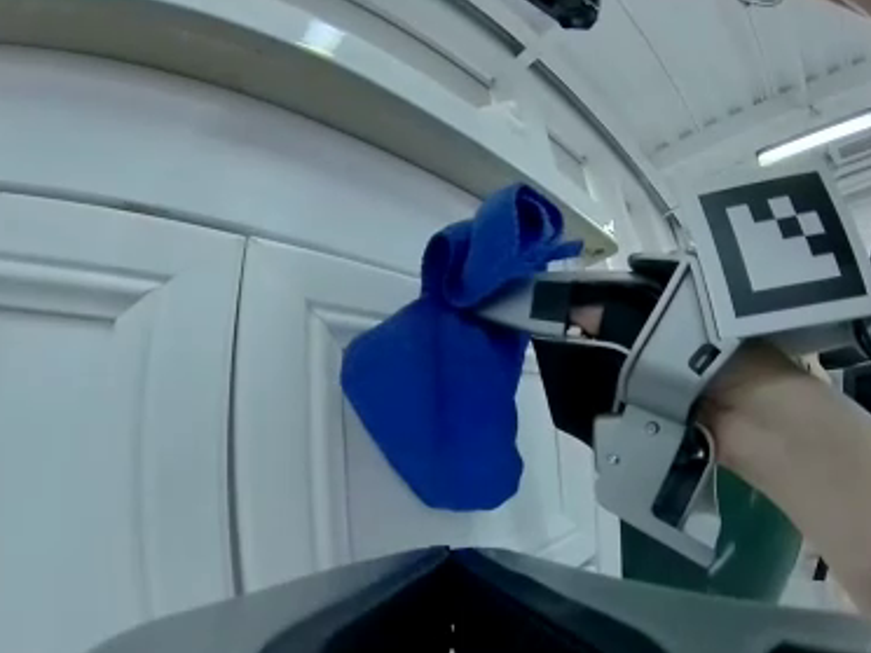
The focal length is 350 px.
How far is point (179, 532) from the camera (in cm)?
11.5
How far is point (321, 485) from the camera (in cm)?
15.8
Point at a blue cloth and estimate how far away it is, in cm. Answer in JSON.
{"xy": [431, 380], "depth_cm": 17.2}
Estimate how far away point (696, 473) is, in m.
0.13
